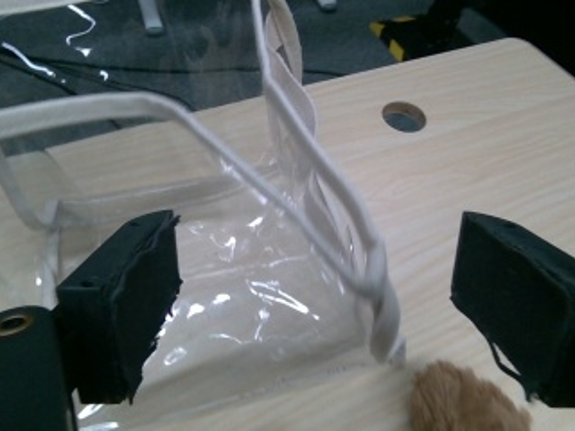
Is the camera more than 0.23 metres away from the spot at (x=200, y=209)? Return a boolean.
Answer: True
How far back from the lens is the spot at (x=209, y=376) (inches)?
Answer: It's roughly 10.9 inches from the lens.
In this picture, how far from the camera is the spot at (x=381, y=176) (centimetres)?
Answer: Estimated at 38.8 centimetres.
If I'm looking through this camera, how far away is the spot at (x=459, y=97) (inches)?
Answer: Roughly 18.3 inches.
